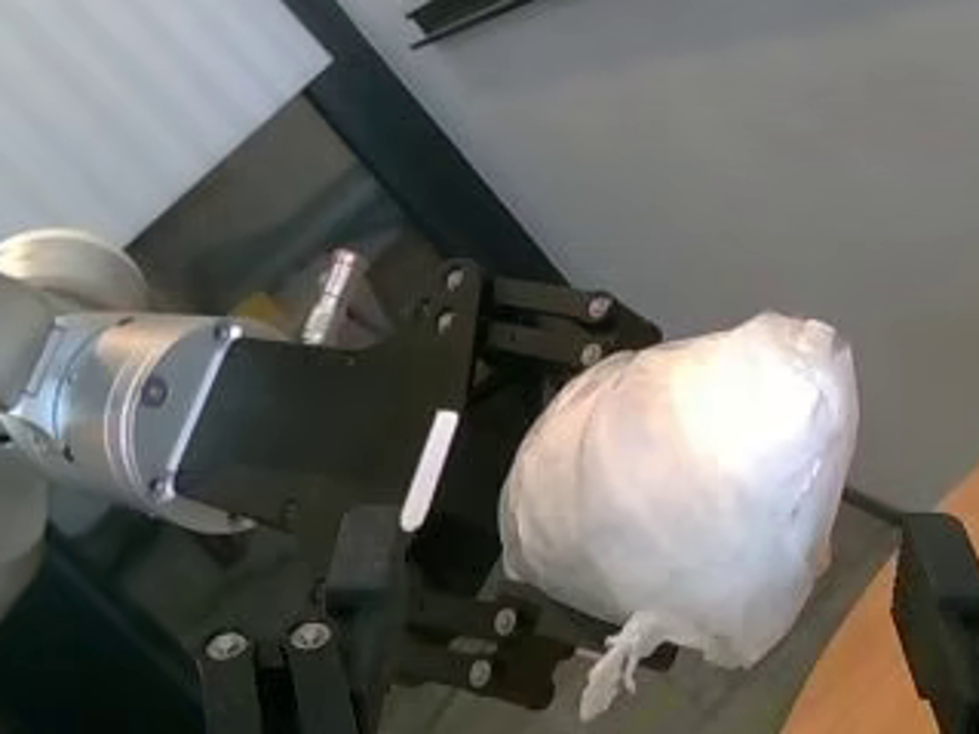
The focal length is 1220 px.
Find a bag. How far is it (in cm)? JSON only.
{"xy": [692, 471], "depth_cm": 16.5}
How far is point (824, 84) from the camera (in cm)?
104.7
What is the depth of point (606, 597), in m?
0.174
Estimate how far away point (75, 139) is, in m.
2.093
